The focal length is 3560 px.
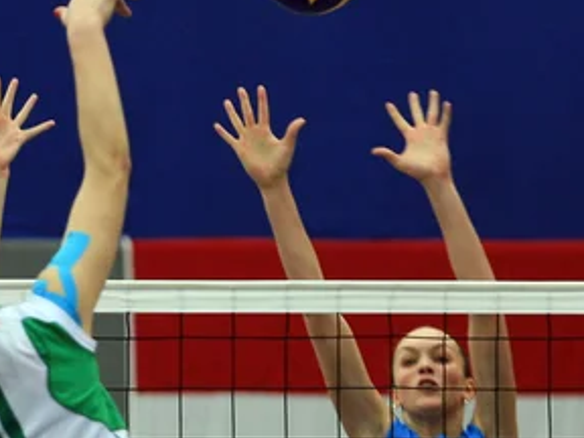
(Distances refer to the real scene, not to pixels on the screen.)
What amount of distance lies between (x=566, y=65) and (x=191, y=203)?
1.47m

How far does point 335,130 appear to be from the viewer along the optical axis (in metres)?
12.9

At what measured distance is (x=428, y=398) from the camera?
9051 millimetres

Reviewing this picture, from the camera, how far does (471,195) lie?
12.9 metres

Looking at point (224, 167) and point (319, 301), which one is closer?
point (319, 301)

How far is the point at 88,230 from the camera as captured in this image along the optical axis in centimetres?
578

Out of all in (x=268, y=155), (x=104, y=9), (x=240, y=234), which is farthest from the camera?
(x=240, y=234)

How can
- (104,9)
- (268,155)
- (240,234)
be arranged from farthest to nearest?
(240,234)
(268,155)
(104,9)

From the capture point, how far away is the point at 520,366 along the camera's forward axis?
13.0 metres

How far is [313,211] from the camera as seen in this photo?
42.3 ft

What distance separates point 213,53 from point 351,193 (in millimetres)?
712

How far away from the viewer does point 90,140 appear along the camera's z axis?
5.90m

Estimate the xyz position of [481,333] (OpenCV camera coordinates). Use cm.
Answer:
(49, 30, 920)

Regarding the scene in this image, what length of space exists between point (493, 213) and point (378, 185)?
430mm

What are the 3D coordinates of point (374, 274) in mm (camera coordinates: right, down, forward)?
(298, 202, 12932)

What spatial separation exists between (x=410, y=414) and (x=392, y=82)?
3.78m

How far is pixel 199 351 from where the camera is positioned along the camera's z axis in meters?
12.9

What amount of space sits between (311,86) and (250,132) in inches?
150

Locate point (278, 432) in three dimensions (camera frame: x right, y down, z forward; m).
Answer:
(-0.05, 0.78, 12.89)

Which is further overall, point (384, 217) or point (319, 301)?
point (384, 217)

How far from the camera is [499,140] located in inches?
509

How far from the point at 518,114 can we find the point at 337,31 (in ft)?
2.37
